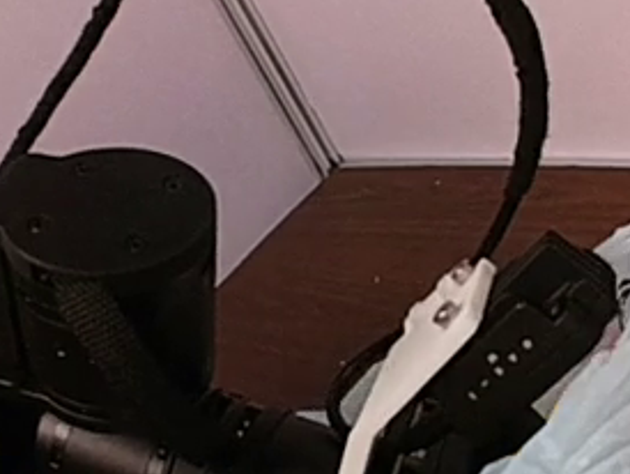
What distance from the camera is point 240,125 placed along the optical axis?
1.003 m

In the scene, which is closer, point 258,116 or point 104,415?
point 104,415

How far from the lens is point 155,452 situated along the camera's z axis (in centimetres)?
22.6

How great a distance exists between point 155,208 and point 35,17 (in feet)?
2.358

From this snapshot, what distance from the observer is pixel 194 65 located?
0.954m

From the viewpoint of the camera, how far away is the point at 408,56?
2.746 feet

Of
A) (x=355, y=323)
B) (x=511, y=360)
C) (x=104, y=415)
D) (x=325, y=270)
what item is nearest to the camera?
(x=511, y=360)

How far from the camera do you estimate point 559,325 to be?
171 mm

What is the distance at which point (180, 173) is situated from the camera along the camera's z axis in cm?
21.2

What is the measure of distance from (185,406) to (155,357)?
0.064ft

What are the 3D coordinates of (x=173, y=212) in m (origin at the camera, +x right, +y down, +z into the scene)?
(-0.036, -0.006, 0.199)

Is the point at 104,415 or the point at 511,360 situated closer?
the point at 511,360

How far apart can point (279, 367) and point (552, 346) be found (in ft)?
1.806

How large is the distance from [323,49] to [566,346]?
79.5 cm

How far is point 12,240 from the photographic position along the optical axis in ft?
0.607

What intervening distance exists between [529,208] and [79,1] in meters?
0.551

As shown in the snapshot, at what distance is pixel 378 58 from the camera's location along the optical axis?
875 mm

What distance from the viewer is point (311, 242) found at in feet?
2.889

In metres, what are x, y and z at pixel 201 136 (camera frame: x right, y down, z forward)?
(-0.143, -0.125, 0.967)

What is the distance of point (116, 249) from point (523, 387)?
0.104 metres

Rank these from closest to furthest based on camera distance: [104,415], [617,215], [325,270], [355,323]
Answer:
[104,415], [617,215], [355,323], [325,270]

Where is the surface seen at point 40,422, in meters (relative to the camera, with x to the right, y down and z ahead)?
(-0.089, 0.056, 0.234)

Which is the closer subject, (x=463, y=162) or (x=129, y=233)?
(x=129, y=233)
